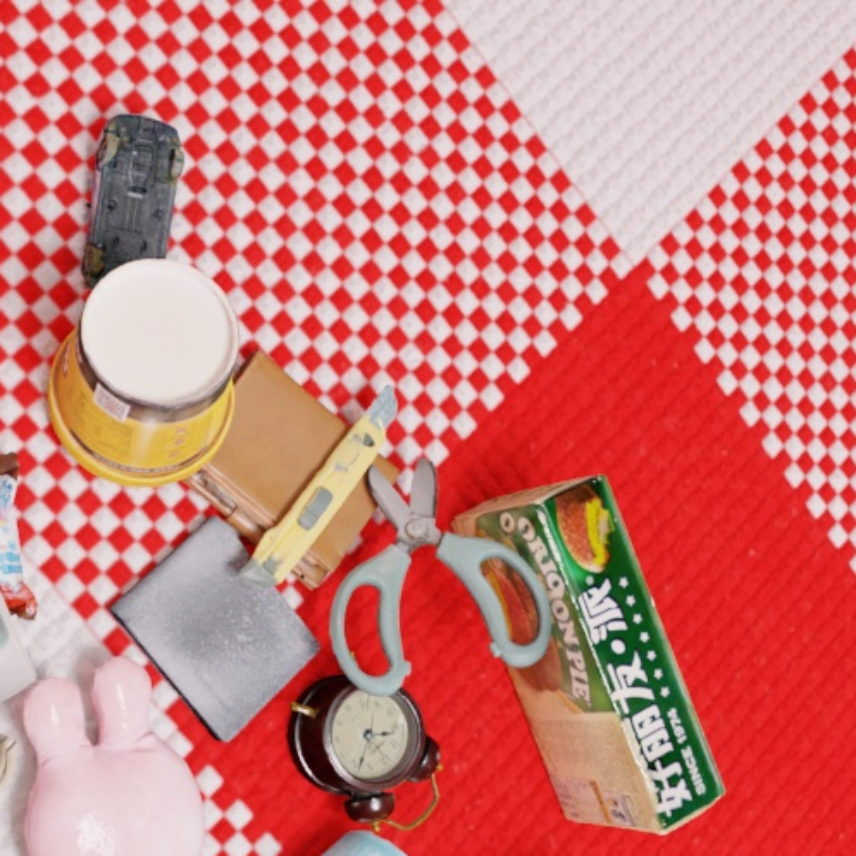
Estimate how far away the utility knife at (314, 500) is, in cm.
104.0
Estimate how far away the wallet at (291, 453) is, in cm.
105.1
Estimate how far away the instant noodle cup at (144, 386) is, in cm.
95.9
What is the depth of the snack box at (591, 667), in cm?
108.5
